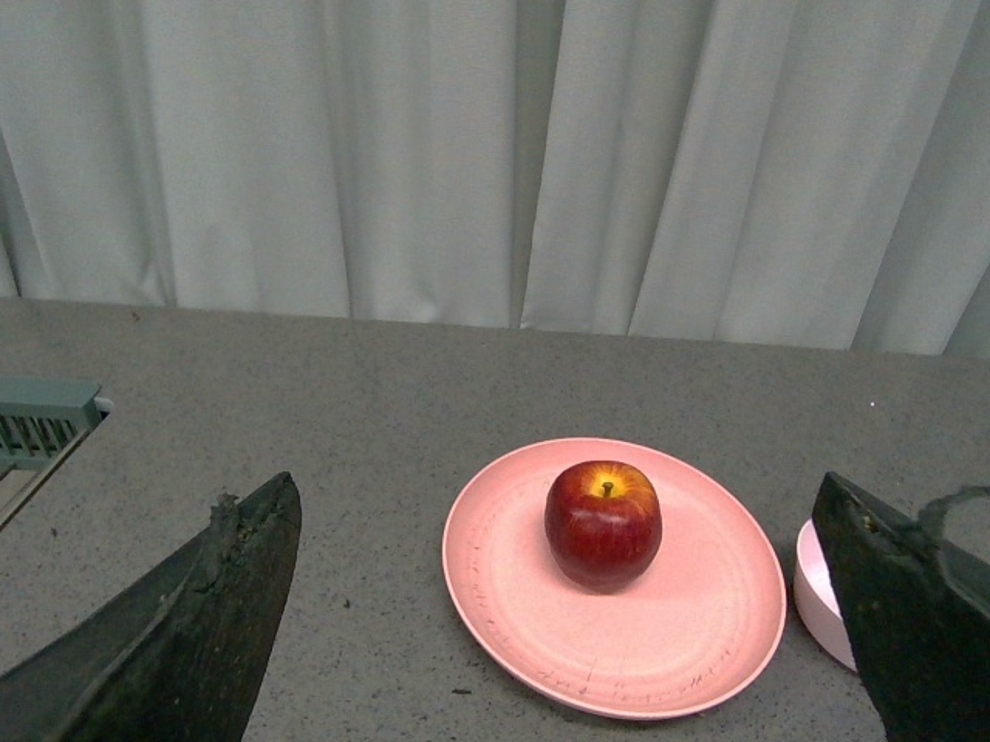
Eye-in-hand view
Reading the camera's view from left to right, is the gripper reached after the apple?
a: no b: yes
a
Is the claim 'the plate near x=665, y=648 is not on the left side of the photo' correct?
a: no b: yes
b
